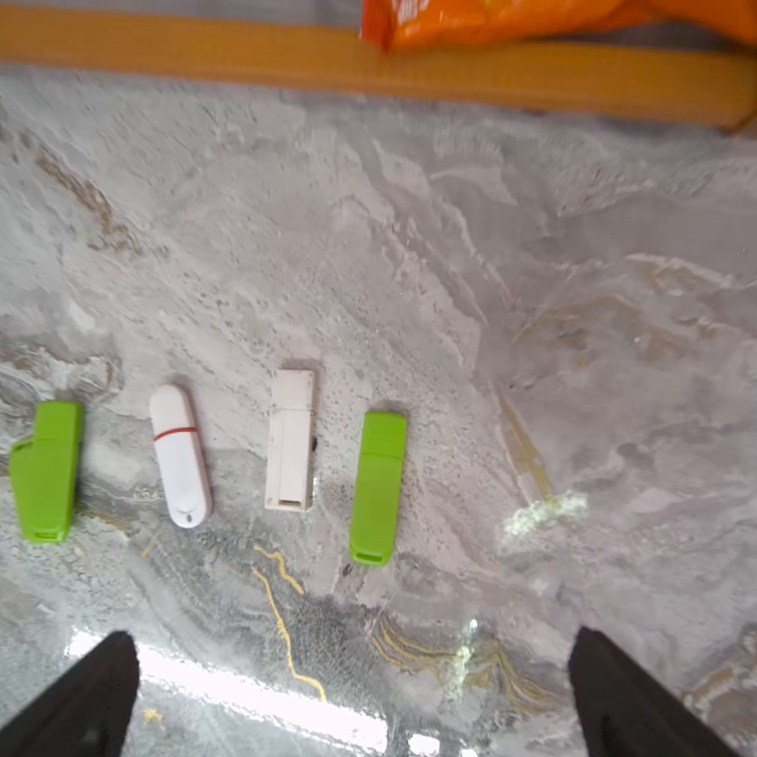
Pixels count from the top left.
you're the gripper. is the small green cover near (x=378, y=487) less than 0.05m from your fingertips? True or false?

false

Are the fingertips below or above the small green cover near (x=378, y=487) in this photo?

below

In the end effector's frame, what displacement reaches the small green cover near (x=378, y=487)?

right: 0.010m; down: 0.026m; forward: 0.090m

